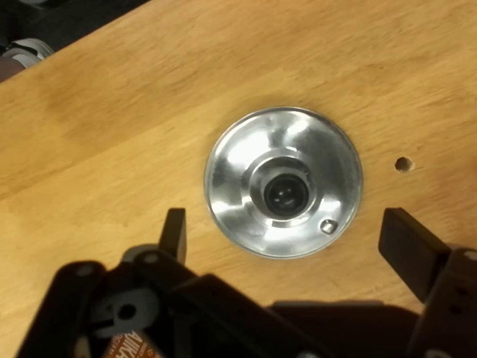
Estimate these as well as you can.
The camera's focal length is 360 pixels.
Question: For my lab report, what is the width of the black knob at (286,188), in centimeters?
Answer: approx. 2.5 centimeters

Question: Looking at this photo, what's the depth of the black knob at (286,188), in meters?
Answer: approx. 0.203 meters

